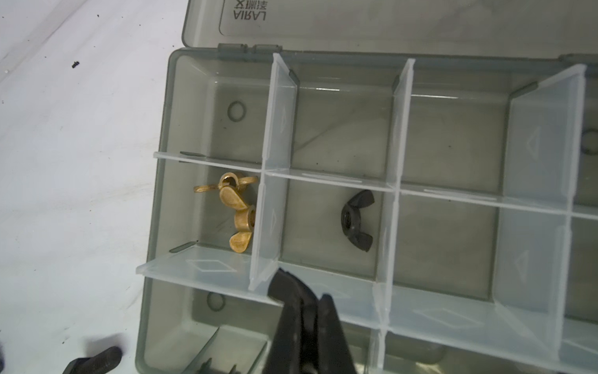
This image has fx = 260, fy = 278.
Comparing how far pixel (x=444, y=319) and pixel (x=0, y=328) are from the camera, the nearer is pixel (x=444, y=319).
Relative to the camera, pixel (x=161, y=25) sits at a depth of 22.1 cm.
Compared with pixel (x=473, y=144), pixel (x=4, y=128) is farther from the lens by 9.1 cm.
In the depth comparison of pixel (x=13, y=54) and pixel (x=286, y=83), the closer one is pixel (x=286, y=83).
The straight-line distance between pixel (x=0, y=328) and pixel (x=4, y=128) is 17.8 cm.
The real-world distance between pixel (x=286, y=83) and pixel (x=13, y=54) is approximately 29.3 cm.
